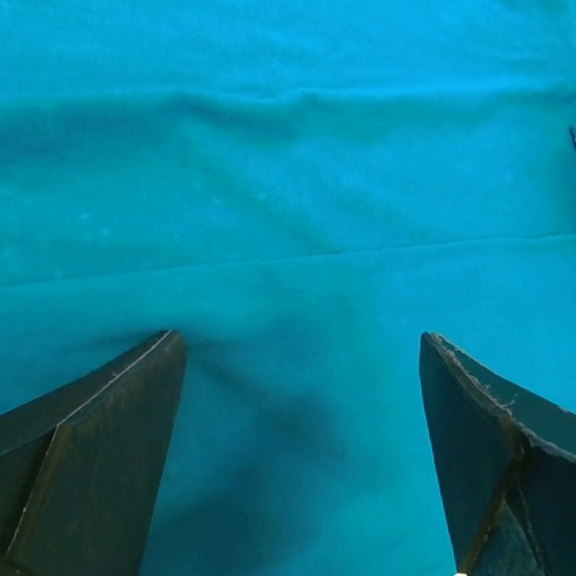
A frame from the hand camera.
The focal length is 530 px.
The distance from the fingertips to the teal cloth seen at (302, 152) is 7.8cm.
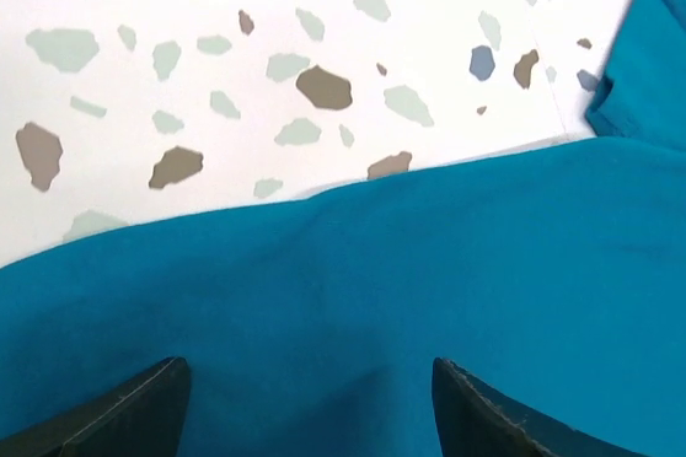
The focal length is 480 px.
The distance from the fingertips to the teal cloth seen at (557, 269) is 11.4cm.
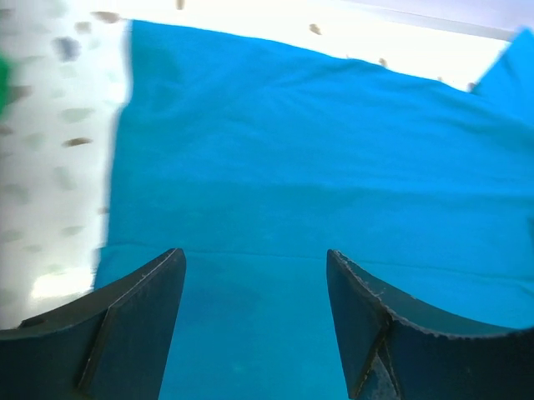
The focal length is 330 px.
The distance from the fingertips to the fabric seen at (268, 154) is 13.3cm.
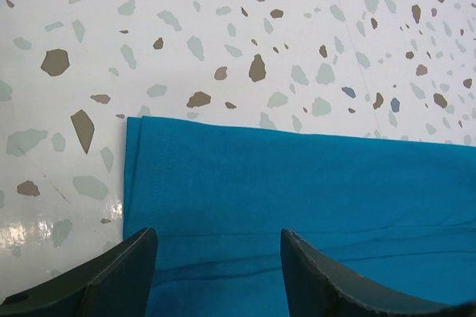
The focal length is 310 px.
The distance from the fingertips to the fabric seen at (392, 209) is 18.9cm.
